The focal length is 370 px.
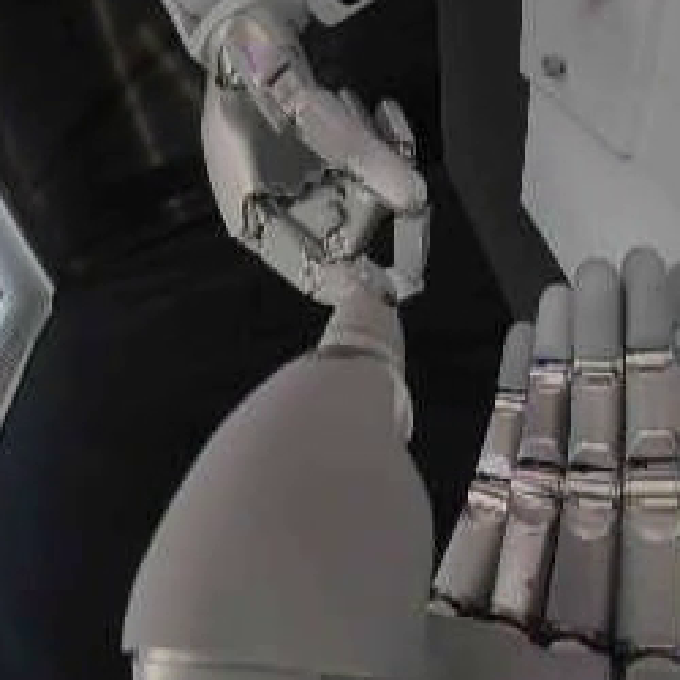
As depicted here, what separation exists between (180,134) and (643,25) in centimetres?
159.1

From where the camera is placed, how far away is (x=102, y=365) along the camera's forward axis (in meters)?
1.10

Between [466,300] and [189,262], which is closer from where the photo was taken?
[466,300]

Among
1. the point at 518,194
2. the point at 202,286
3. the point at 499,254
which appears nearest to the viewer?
the point at 518,194

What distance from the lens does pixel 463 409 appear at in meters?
0.72

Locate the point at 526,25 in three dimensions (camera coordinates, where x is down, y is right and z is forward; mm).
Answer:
(-209, 136, 237)

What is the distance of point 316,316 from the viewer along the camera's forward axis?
986 mm

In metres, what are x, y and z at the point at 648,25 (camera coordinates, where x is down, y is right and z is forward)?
(-0.136, 0.144, 0.120)

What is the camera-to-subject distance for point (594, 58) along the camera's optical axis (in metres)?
0.17

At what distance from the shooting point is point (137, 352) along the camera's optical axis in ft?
3.59

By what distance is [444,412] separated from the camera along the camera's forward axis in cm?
72.4

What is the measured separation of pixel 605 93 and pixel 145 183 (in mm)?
1687

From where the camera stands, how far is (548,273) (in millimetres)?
333

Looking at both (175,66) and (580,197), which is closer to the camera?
(580,197)

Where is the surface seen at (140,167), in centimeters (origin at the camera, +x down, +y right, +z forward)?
(-59.3, -85.9, 143.6)

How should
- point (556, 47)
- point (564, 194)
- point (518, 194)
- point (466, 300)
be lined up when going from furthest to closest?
point (466, 300)
point (518, 194)
point (564, 194)
point (556, 47)

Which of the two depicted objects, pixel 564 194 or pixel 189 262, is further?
pixel 189 262

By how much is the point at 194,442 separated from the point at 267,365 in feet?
0.76

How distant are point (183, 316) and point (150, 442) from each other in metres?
0.38

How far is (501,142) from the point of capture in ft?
1.29

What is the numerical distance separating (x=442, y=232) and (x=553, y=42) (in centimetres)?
86.9

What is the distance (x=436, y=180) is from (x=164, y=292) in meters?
0.98

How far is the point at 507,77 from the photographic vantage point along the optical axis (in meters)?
0.34
